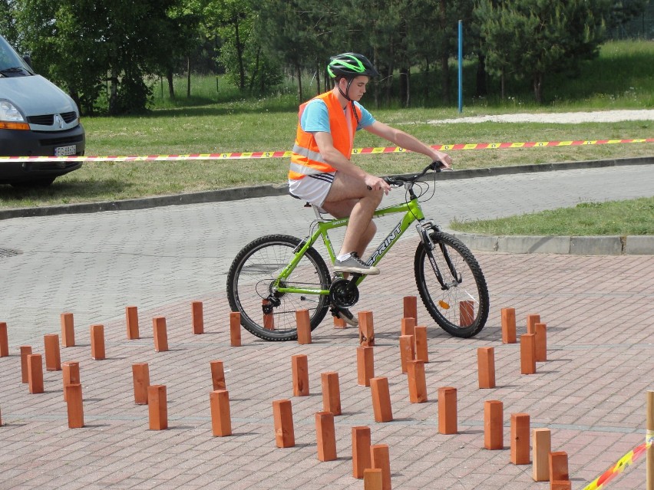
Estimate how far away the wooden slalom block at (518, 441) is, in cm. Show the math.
Edges: (520, 413), (520, 464)
True size ≈ 20.6 cm
Size in the image = 464 - 413 = 51 px
Focal length ≈ 2280 px
Distance = focal length × true size / size in the image = 2280 × 20.6 / 51 = 920.9 cm
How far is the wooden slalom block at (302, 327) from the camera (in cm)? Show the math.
Edges: (302, 309), (304, 344)
True size ≈ 23.3 cm
Size in the image = √((304 - 302)² + (344 - 309)²) = 35 px
Distance = focal length × true size / size in the image = 2280 × 23.3 / 35 = 1517.8 cm
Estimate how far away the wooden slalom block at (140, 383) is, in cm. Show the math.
Edges: (140, 362), (142, 405)
True size ≈ 22.2 cm
Size in the image = √((142 - 140)² + (405 - 362)²) = 43 px
Distance = focal length × true size / size in the image = 2280 × 22.2 / 43 = 1177.1 cm
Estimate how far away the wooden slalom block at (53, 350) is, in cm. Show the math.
Edges: (50, 334), (53, 371)
True size ≈ 22.7 cm
Size in the image = √((53 - 50)² + (371 - 334)²) = 37 px
Distance = focal length × true size / size in the image = 2280 × 22.7 / 37 = 1398.8 cm
